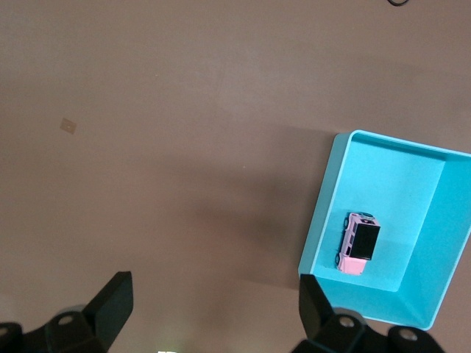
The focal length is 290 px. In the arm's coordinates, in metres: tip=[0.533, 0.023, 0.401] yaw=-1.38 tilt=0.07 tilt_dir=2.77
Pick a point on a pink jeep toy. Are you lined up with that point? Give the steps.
Pink jeep toy: pixel (362, 226)
Going straight down, the gripper lands at: (237, 172)
Offset right in the image: about 0.232 m
Offset up in the image: about -0.095 m
Image right, in the arm's axes = (cos(yaw), sin(yaw)) = (cos(-1.38), sin(-1.38)) = (0.190, -0.982)
Image up, in the arm's axes = (-sin(yaw), cos(yaw)) = (0.982, 0.190)
Move = offset right * image right + offset up * image up = 0.232 * (0.190, -0.982) + (-0.095) * (0.982, 0.190) = (-0.049, -0.246) m
Target = tip + move = (0.533, 0.023) + (-0.049, -0.246) = (0.484, -0.223) m
Length of the move = sqrt((-0.049)^2 + (-0.246)^2) = 0.251 m
Lined up (within 0.02 m)? 0.251 >= 0.02, so no
